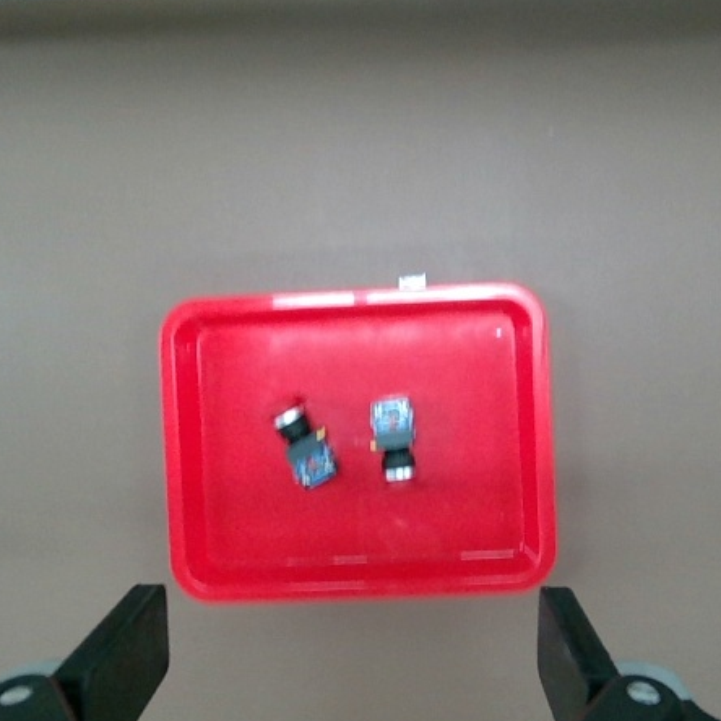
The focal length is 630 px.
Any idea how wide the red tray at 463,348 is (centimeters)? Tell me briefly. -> From the image, the width of the red tray at 463,348 is estimated at 32.8 cm.
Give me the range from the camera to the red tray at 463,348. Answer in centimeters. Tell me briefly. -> From the lens, the red tray at 463,348 is about 56.1 cm away.
